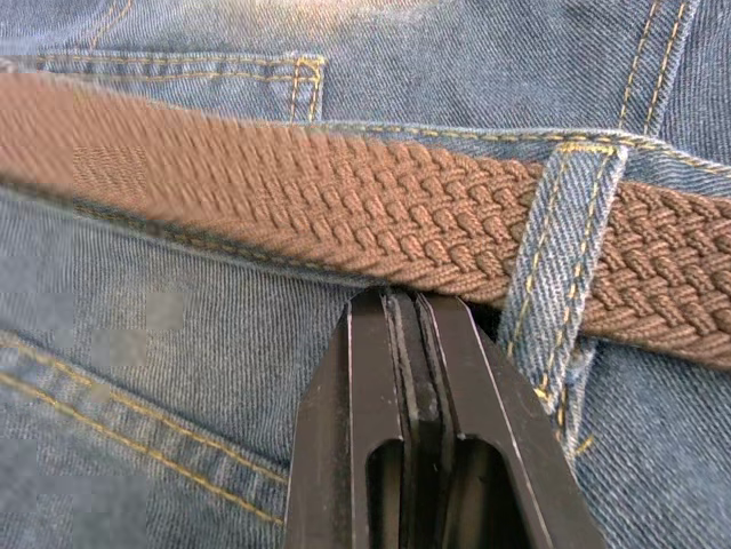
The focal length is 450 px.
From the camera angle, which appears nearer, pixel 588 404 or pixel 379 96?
pixel 588 404

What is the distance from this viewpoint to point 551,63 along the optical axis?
106 millimetres

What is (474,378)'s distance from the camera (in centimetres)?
6.4

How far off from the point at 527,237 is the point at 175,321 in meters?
0.08

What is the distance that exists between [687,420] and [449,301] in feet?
0.16

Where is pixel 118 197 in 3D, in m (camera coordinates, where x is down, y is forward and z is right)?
(-0.017, 0.107, -0.058)

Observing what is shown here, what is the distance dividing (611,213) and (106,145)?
4.58 inches

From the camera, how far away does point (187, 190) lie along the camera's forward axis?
103 millimetres

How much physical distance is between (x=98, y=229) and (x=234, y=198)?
0.136 ft

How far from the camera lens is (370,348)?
0.07 m

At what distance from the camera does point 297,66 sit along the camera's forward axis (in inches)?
4.90

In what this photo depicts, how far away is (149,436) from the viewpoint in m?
0.10

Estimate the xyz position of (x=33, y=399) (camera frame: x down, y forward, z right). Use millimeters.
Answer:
(30, 103, -76)

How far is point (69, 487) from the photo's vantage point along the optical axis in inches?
3.71

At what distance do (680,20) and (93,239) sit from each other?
5.92 inches

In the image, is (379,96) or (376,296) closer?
(376,296)

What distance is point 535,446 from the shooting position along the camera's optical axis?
5.6 centimetres

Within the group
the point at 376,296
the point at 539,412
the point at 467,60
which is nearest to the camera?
the point at 539,412

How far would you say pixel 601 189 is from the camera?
83 millimetres

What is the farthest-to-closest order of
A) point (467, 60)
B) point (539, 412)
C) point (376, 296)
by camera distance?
point (467, 60) → point (376, 296) → point (539, 412)

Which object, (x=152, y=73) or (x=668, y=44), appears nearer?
(x=668, y=44)

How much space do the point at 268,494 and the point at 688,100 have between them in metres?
0.12

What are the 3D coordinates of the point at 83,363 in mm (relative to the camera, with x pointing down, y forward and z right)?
(22, 103, -65)
